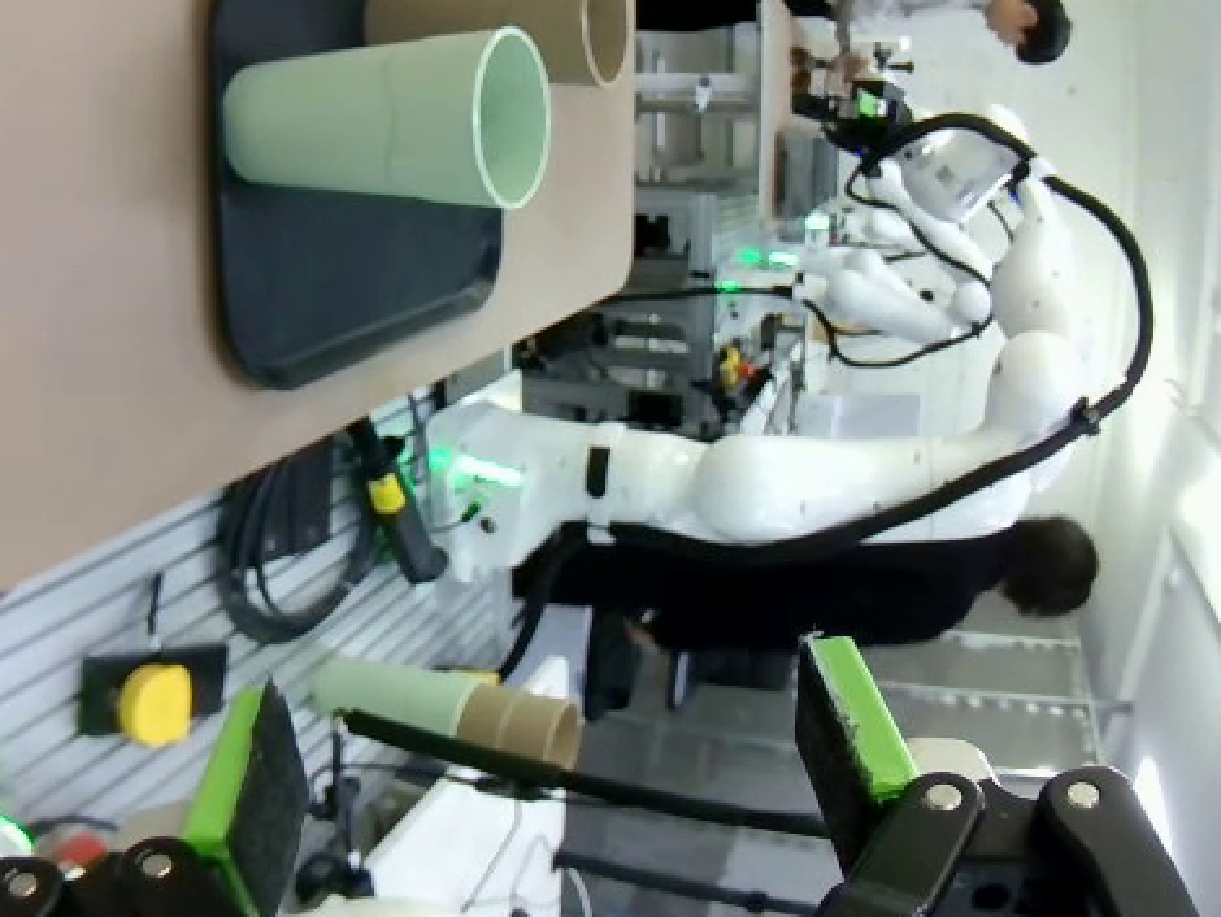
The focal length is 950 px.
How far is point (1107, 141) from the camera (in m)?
4.432
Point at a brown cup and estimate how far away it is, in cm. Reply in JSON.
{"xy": [526, 726], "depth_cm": 78.7}
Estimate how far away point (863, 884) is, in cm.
7.9
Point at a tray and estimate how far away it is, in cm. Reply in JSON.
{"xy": [328, 274], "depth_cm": 59.2}
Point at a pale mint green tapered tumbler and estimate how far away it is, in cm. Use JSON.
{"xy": [437, 118], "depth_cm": 41.5}
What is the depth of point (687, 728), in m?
3.764
